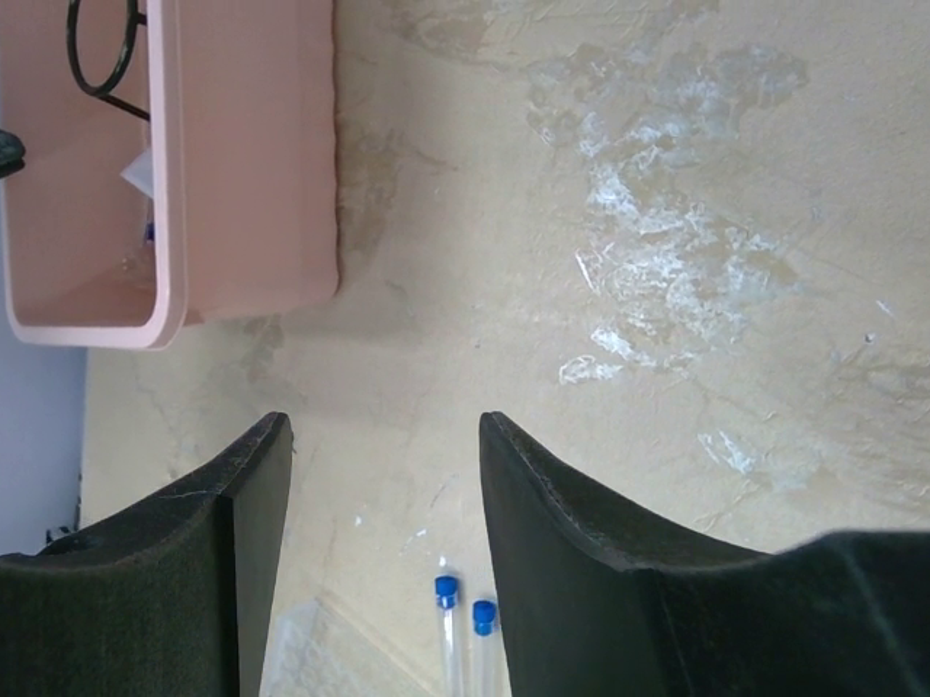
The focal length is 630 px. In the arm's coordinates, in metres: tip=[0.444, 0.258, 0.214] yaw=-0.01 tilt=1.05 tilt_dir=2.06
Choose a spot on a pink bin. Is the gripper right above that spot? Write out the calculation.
Pink bin: at (231, 66)
Going straight down, the gripper lands at: (655, 380)
Error right in the image ≈ -0.184 m
Error up in the image ≈ 0.165 m
Image right, in the arm's axes = (cos(yaw), sin(yaw)) = (cos(-0.01), sin(-0.01)) = (1.000, -0.010)
Image up, in the arm's axes = (-sin(yaw), cos(yaw)) = (0.010, 1.000)
Move = error right × image right + error up × image up = -0.184 × (1.000, -0.010) + 0.165 × (0.010, 1.000) = (-0.182, 0.167) m
New position = tip + move = (0.444, 0.258) + (-0.182, 0.167) = (0.262, 0.425) m
Length of the move = √((-0.182)² + 0.167²) = 0.247 m
Lined up (within 0.02 m)? 0.247 ≥ 0.02, so no
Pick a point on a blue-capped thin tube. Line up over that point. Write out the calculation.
Blue-capped thin tube: at (445, 584)
Going straight down, the gripper lands at: (655, 380)
Error right in the image ≈ -0.120 m
Error up in the image ≈ -0.127 m
Image right, in the arm's axes = (cos(yaw), sin(yaw)) = (cos(-0.01), sin(-0.01)) = (1.000, -0.010)
Image up, in the arm's axes = (-sin(yaw), cos(yaw)) = (0.010, 1.000)
Move = error right × image right + error up × image up = -0.120 × (1.000, -0.010) + (-0.127) × (0.010, 1.000) = (-0.121, -0.126) m
New position = tip + move = (0.444, 0.258) + (-0.121, -0.126) = (0.323, 0.132) m
Length of the move = √((-0.121)² + (-0.126)²) = 0.175 m
Already lined up (within 0.02 m)? 0.175 ≥ 0.02, so no
